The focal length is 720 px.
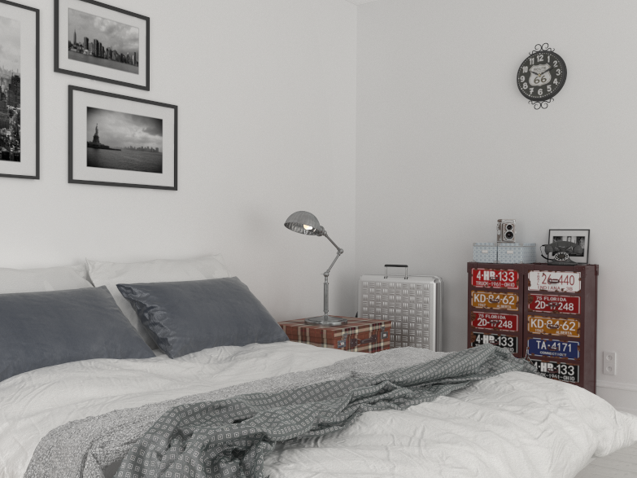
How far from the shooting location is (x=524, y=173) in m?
4.85

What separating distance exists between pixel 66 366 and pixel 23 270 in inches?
24.7

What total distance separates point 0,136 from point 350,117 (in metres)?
2.91

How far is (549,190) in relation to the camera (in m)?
4.75

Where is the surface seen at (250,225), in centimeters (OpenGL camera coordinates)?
(-44, 8, -466)

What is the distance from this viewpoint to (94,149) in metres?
3.68

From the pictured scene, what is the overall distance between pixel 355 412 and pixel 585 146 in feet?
9.89

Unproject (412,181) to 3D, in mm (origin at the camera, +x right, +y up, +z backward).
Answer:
(688, 425, -5353)

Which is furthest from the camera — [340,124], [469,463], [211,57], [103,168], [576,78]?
[340,124]

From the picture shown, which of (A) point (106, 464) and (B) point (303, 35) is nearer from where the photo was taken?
(A) point (106, 464)

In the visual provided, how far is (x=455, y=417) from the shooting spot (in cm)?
235

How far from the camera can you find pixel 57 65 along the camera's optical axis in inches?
137

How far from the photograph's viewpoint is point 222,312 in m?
3.52

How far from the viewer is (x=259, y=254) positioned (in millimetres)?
4733

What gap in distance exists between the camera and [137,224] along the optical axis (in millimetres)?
3910

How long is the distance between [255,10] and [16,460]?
3382mm

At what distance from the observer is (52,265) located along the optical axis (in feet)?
11.4

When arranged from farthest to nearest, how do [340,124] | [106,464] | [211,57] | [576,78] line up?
[340,124], [576,78], [211,57], [106,464]

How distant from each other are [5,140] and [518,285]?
3090mm

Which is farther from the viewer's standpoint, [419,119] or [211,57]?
[419,119]

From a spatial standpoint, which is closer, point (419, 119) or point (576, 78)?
point (576, 78)

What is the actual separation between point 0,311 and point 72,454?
1.01 m

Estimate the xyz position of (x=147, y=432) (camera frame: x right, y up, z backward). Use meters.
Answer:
(-0.45, -0.51, -1.88)
